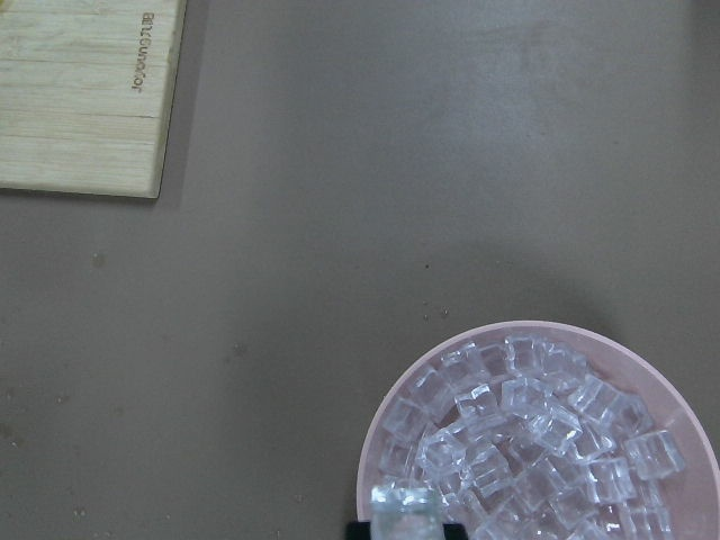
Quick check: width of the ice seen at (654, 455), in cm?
2.7 cm.
